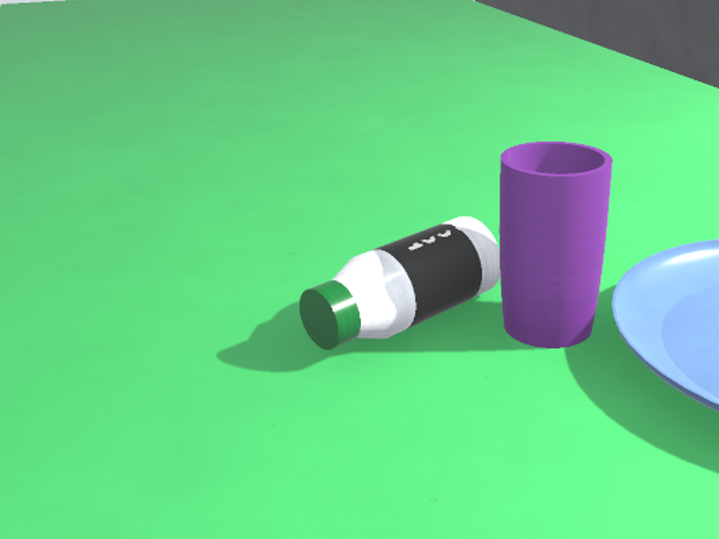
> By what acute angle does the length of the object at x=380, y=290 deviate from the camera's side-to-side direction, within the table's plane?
About 40°
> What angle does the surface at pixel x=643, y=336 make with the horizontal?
About 24°
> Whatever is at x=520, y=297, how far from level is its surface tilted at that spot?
About 86°
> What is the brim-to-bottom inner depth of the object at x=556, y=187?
About 3.4in
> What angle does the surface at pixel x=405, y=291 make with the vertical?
About 23°
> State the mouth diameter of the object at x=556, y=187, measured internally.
About 1.8in
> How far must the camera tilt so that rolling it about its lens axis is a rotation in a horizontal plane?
About 65°
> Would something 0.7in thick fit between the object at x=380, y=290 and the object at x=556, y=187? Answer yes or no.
No
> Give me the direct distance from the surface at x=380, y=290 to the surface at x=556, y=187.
About 3.7in
